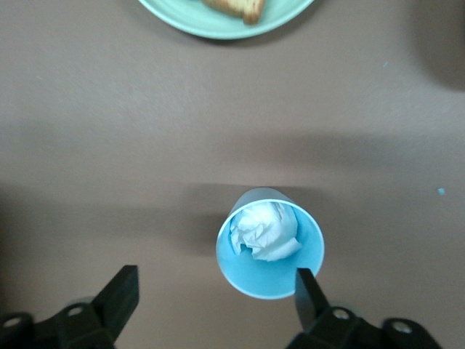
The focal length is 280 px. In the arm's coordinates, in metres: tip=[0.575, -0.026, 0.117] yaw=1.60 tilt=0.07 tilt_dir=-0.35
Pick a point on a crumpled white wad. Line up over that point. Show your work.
Crumpled white wad: at (265, 231)
Where the gripper would land: (223, 247)
Gap right in the image: about 0.035 m
Gap up in the image: about 0.002 m
Image right, in the arm's axes = (cos(yaw), sin(yaw)) = (cos(1.60), sin(1.60)) = (-0.029, 1.000)
Image up, in the arm's axes = (-sin(yaw), cos(yaw)) = (-1.000, -0.029)
Move = gap right * image right + gap up * image up = 0.035 * (-0.029, 1.000) + 0.002 * (-1.000, -0.029) = (-0.003, 0.035) m
Target = tip + move = (0.575, -0.026) + (-0.003, 0.035) = (0.572, 0.009) m
Distance to move = sqrt((-0.003)^2 + 0.035^2) = 0.035 m
Lined up already (within 0.02 m)? 0.035 >= 0.02, so no
